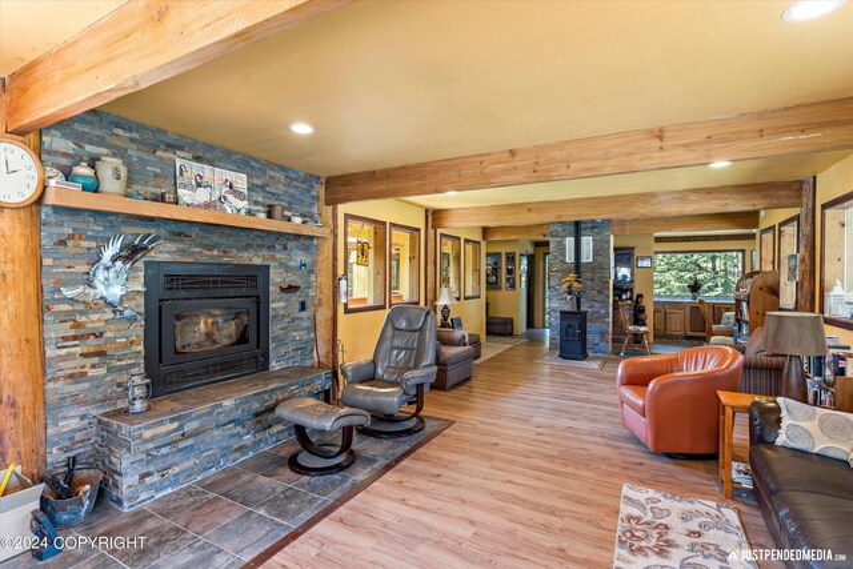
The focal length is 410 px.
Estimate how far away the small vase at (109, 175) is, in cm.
275.4
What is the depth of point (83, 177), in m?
2.646
